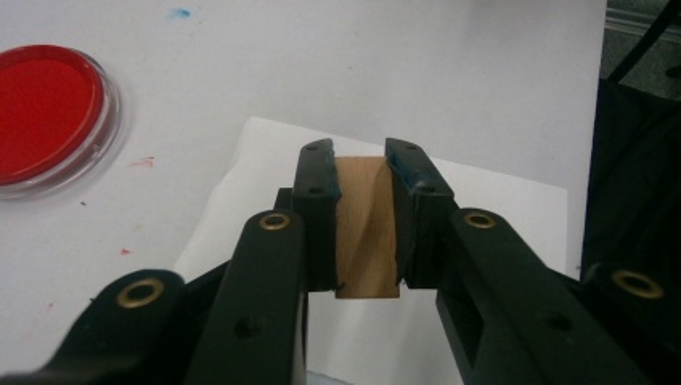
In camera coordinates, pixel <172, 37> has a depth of 0.193 meters.
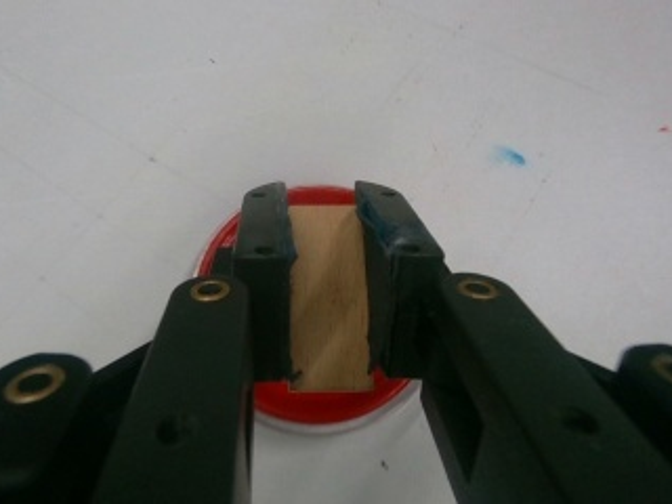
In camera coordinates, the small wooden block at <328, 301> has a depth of 0.096 meters.
